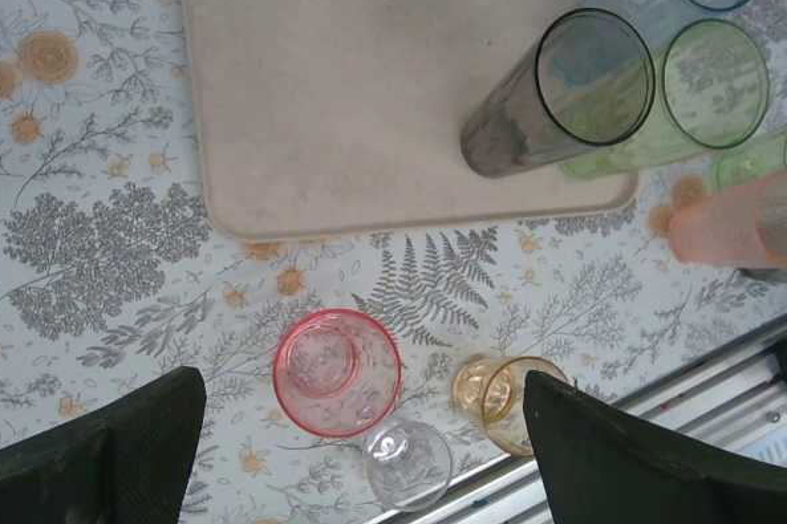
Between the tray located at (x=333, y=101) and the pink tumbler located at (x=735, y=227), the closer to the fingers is the tray.
